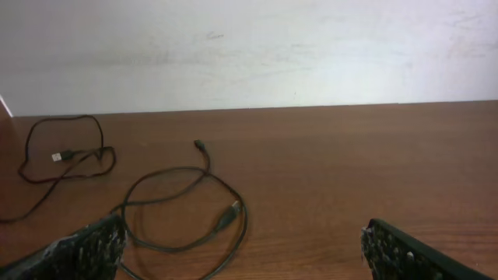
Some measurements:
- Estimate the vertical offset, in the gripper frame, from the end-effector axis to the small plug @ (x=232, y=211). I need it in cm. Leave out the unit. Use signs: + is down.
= 15.7
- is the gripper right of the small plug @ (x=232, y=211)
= yep
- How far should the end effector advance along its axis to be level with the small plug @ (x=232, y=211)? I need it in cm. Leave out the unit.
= 18.6
